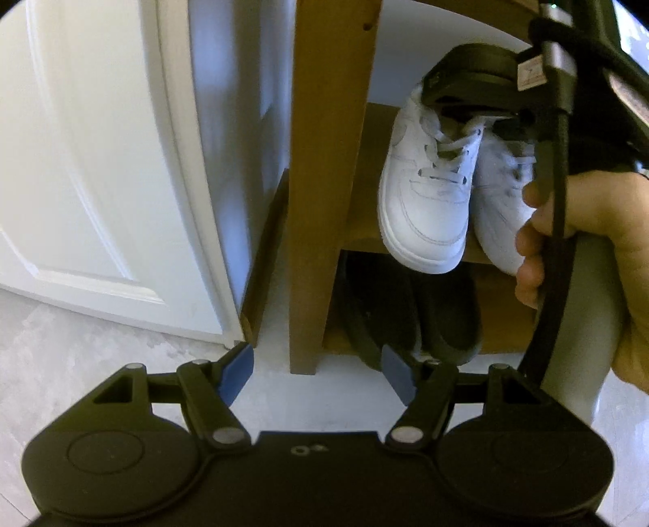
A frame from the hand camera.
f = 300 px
* **estimated 3D distance, the spot at (271, 342) to the spot at (158, 241):** 9.9 inches
* **farthest of the spot at (149, 348) and the spot at (158, 241):** the spot at (149, 348)
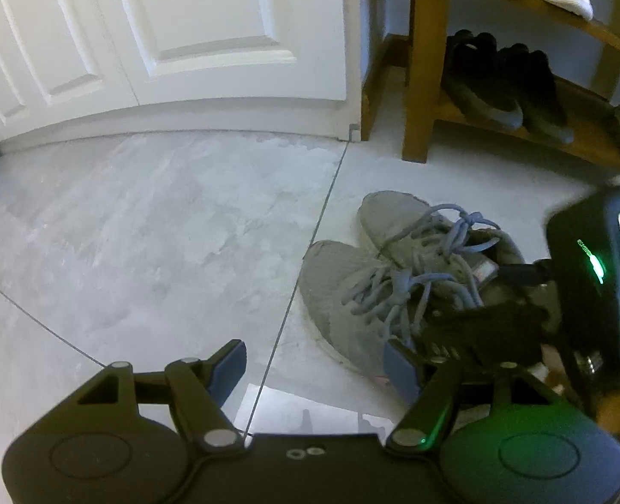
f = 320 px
* **estimated 3D distance, the spot at (136, 314) to the spot at (189, 253):** 3.9 inches
* **farthest of the spot at (51, 167) and the spot at (318, 76):** the spot at (51, 167)
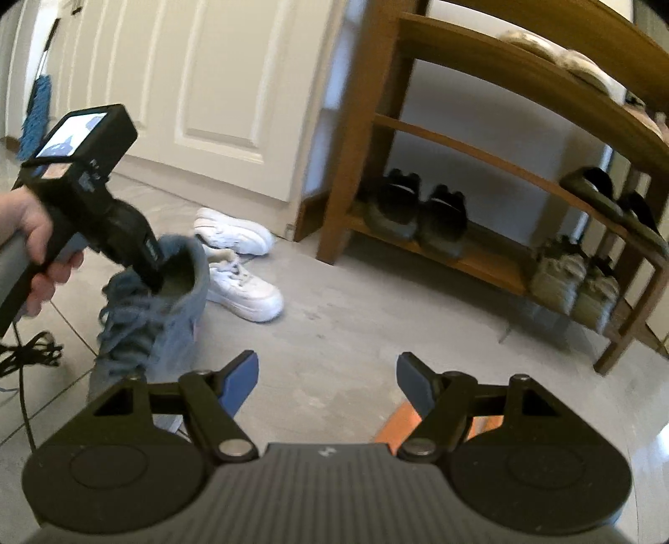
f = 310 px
* **estimated 3D distance, the spot at (249, 255) to the spot at (335, 91):** 13.1 inches
* **farthest of the spot at (335, 91) and the spot at (461, 416):** the spot at (335, 91)
